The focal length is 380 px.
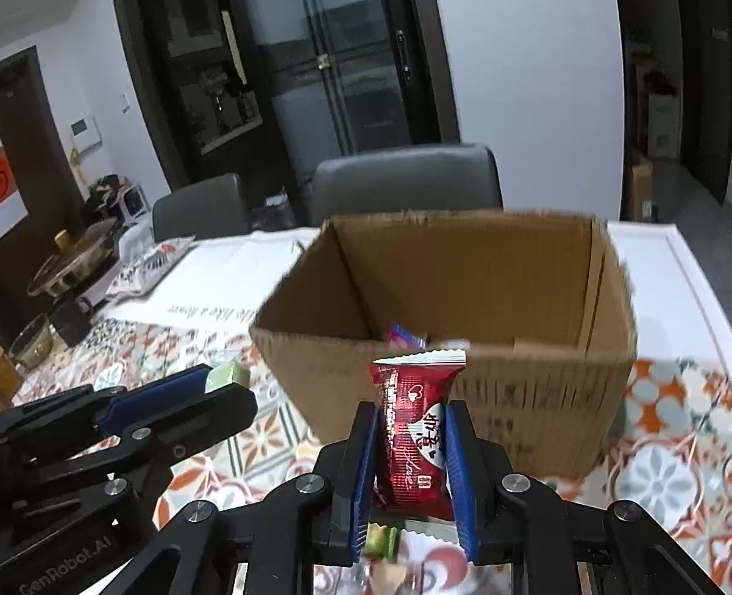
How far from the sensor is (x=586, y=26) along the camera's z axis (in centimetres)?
79.3

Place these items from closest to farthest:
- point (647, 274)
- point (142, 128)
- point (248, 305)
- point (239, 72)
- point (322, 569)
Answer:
1. point (322, 569)
2. point (647, 274)
3. point (248, 305)
4. point (142, 128)
5. point (239, 72)

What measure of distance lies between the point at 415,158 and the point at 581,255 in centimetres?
44.6

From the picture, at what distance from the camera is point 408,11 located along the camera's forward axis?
1.04m

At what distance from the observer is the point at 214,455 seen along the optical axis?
13.57 inches

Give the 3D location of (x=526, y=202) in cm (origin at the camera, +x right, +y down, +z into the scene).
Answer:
(58.5, -35.6, 126.5)

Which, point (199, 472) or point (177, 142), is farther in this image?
point (177, 142)

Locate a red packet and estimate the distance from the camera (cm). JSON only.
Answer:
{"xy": [415, 434], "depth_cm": 10.4}

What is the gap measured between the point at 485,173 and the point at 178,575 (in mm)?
646

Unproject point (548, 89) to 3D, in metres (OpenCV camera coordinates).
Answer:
(0.570, -0.690, 0.986)

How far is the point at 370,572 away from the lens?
21.5 centimetres

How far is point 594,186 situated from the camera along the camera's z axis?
112.1 cm

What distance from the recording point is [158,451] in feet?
0.30

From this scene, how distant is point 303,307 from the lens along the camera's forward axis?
295 mm

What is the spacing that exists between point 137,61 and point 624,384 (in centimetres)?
222.7

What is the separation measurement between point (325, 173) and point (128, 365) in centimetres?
50.8

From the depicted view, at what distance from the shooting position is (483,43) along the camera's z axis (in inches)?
38.06

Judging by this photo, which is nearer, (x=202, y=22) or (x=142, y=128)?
(x=142, y=128)

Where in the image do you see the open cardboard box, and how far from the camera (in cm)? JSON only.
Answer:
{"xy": [467, 330], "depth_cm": 35.7}
